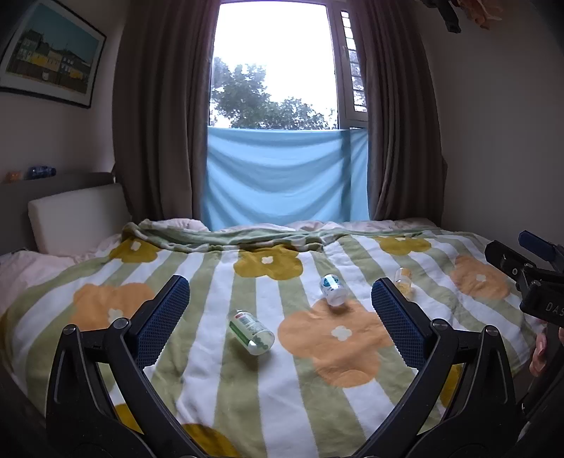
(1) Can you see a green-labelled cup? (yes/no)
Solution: Yes
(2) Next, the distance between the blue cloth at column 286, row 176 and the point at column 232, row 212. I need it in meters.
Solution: Looks like 0.403m.
